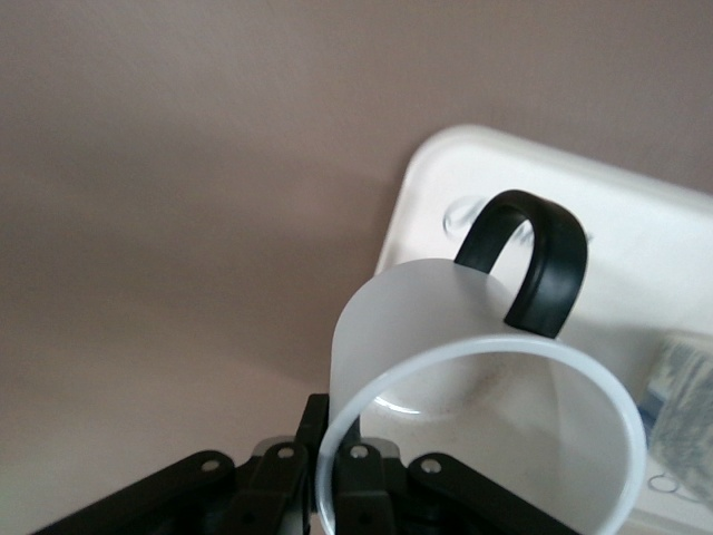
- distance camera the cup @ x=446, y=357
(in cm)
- Approx. 10.5 cm.
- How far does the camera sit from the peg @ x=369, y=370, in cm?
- No peg in view.
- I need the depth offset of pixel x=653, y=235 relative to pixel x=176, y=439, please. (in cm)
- Approx. -6.4 cm.
